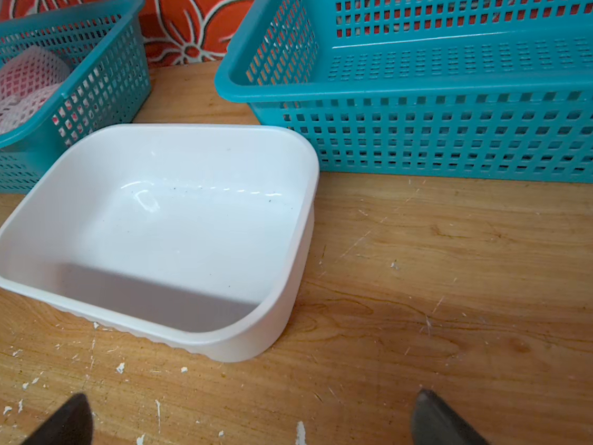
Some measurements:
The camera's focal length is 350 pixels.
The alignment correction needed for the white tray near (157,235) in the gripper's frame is 93 mm left and 81 mm down.
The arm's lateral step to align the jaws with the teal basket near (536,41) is 285 mm right.
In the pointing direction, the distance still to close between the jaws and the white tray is 224 mm.
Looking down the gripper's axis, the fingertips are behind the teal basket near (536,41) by 332 mm.
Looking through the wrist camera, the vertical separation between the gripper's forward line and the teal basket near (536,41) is 69 mm up.
